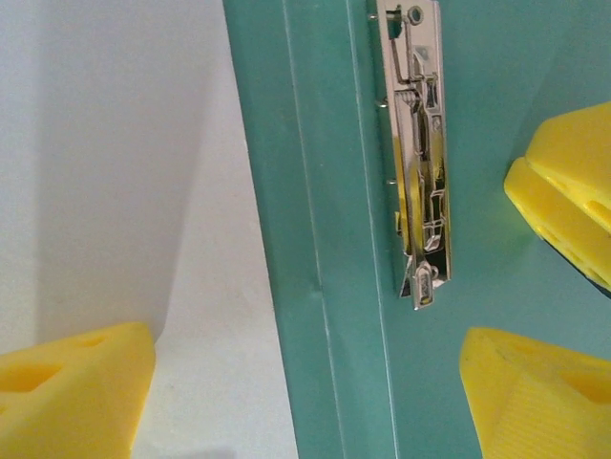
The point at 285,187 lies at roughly 10.6 cm from the camera.
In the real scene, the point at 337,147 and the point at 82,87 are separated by 6.7 cm, point to point.
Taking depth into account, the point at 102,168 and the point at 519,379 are 9.7 cm apart.
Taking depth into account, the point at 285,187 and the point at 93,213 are 4.9 cm apart.
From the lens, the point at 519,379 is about 7.0 cm away.
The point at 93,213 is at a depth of 8.4 cm.
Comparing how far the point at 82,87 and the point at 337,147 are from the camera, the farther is the point at 337,147.
